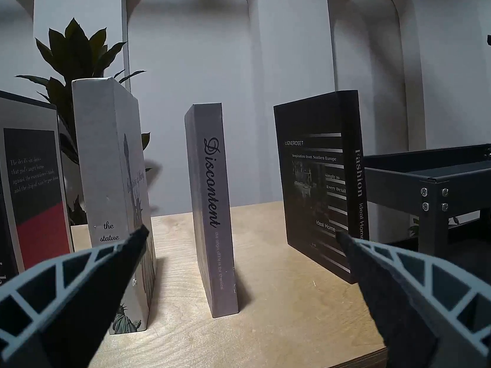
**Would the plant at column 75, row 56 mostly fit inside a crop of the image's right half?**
no

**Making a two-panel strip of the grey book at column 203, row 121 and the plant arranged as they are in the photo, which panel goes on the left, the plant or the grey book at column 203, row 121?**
the plant

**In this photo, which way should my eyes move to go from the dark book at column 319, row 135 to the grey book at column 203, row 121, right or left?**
left

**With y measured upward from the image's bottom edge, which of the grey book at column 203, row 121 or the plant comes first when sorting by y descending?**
the plant

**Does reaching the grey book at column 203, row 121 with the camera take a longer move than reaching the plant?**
no

